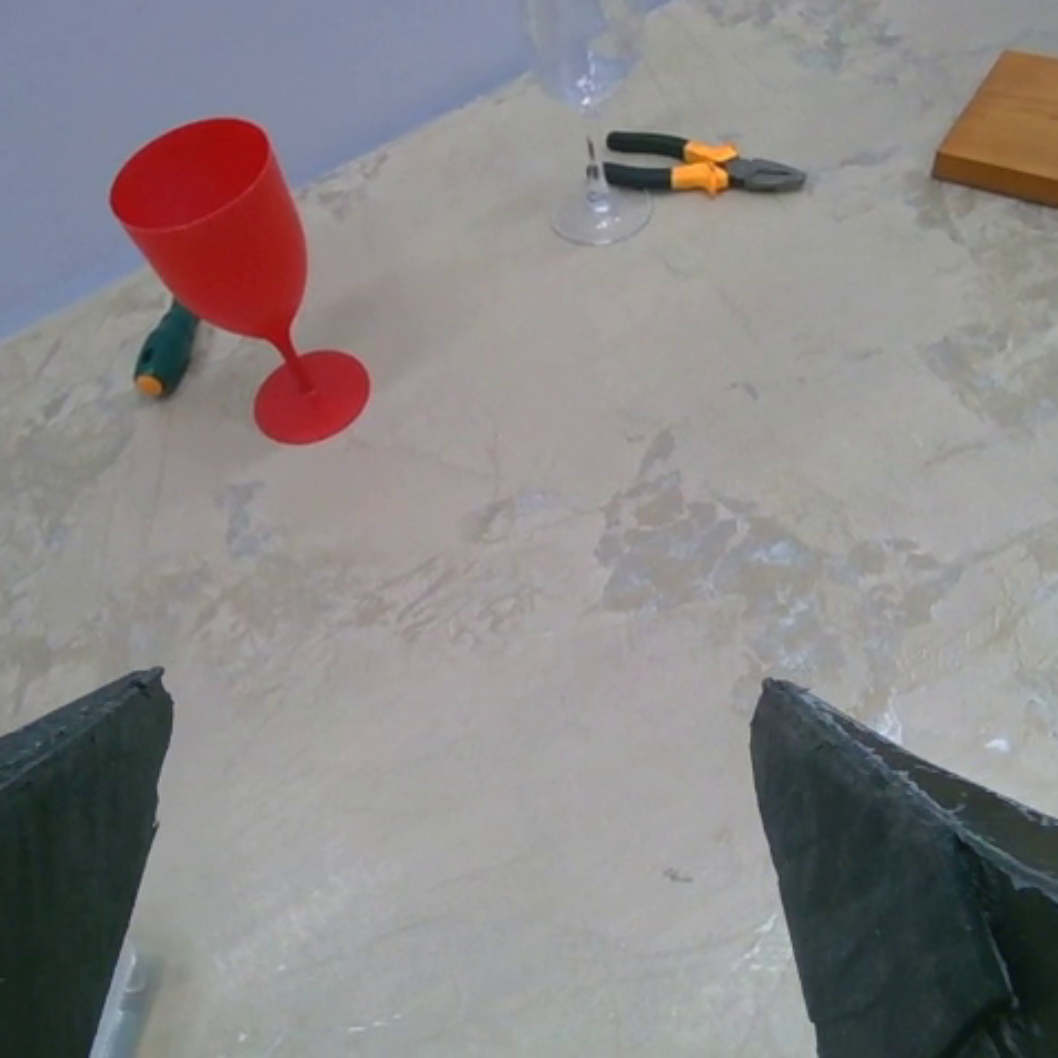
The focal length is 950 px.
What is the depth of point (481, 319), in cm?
60.2
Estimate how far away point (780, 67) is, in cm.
69.8
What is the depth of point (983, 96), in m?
0.610
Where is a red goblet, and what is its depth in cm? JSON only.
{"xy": [240, 211], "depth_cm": 43.8}
